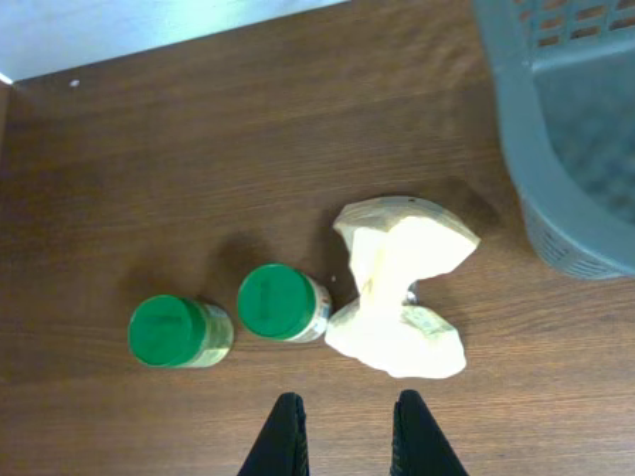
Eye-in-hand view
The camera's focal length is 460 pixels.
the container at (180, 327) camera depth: 414 mm
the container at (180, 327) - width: 63 mm
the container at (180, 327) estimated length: 97 mm
